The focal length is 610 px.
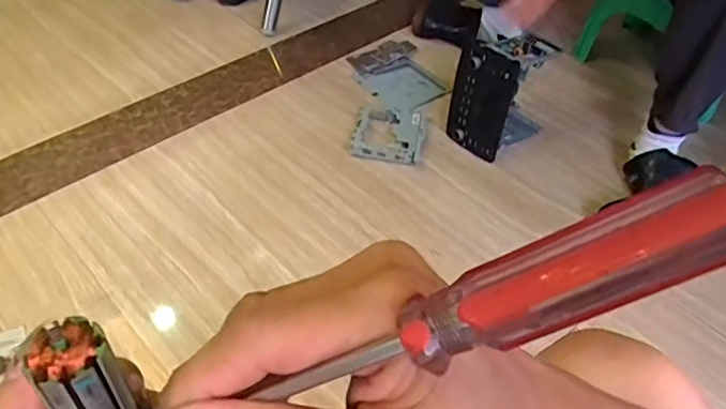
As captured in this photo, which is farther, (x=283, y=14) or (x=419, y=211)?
(x=283, y=14)

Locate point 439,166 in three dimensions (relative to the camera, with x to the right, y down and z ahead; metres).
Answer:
(0.144, -0.071, 1.139)

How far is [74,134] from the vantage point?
1.176 meters

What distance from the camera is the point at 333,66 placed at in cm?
134.4

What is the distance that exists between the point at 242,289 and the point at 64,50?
2.626 feet

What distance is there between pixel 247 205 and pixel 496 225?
432mm

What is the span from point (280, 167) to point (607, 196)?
23.05 inches

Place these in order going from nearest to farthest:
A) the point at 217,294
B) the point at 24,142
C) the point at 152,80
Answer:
1. the point at 217,294
2. the point at 24,142
3. the point at 152,80

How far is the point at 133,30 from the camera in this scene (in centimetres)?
141.2

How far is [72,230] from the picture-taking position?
39.87 inches

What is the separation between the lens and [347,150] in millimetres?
1148

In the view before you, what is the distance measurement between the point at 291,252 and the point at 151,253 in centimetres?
22.8

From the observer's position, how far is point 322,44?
1404mm

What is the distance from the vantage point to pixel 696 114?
0.954 metres

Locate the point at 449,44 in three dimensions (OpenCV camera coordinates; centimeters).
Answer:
(19.3, -35.9, 136.1)

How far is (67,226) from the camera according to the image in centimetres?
101.8

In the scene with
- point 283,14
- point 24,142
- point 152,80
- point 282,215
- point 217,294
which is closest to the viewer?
point 217,294

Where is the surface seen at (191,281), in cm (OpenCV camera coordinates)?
(-26.9, 12.0, 95.1)

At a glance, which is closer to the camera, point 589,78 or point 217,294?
point 217,294

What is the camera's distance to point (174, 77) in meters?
1.292

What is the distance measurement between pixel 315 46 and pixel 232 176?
1.440 feet

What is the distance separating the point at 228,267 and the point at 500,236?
45.0 centimetres

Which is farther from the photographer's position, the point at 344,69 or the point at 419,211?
the point at 344,69
